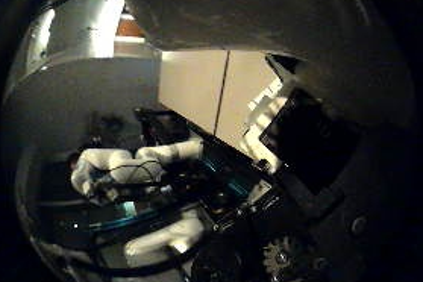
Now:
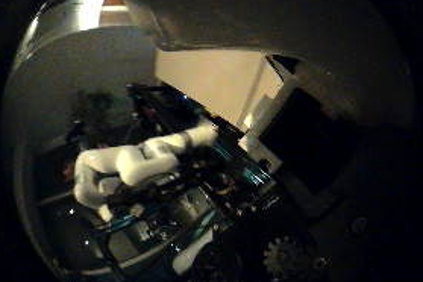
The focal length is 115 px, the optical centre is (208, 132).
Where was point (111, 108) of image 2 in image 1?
[122, 130]
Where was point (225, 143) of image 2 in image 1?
[212, 155]
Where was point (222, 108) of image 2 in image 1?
[202, 120]
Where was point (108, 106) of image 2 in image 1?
[120, 129]
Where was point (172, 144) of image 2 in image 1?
[159, 153]
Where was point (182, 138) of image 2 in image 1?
[169, 149]
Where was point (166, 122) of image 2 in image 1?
[162, 138]
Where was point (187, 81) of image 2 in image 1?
[179, 101]
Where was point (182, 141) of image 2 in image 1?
[169, 151]
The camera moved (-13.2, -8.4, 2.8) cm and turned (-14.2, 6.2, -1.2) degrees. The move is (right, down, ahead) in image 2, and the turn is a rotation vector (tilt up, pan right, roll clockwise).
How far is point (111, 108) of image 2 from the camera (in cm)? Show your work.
In image 1: (122, 130)
Lens distortion: too large to triangulate
Estimated depth ~ 181.8 cm
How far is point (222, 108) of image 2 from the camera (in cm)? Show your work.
In image 1: (202, 120)
Lens distortion: small
With the camera's turn undone = (202, 120) rotated by (14.2, -6.2, 1.2) degrees = (189, 89)
Parallax in x = 189 - 222 = -33 px
Pixels from centre = 189 - 208 = -19 px
Depth = (focal length * move right - pixels from centre * move ahead) / parallax = (115 * (-13.2) - (-19) * 2.8) / (-33) = (-1518 - (-53.2)) / (-33) = -1464.8 / (-33) = 44.4 cm
